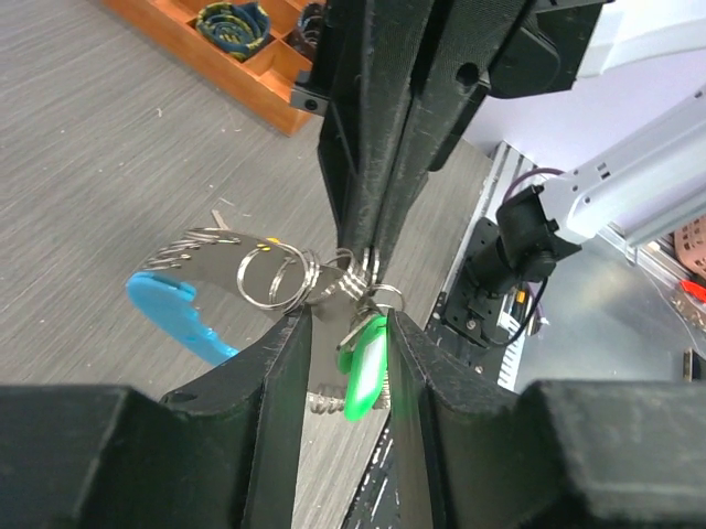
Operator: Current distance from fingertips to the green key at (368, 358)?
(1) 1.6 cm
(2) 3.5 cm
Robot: (1)
